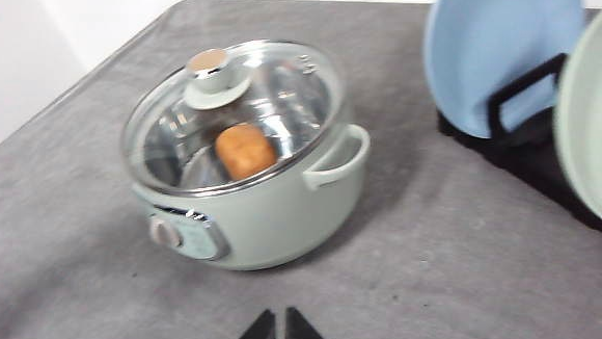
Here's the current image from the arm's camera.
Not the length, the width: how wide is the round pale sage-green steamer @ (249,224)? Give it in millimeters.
214
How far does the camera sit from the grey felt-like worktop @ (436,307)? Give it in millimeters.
424
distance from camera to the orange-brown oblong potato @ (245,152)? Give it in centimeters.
49.3
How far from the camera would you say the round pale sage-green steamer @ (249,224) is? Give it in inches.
16.8
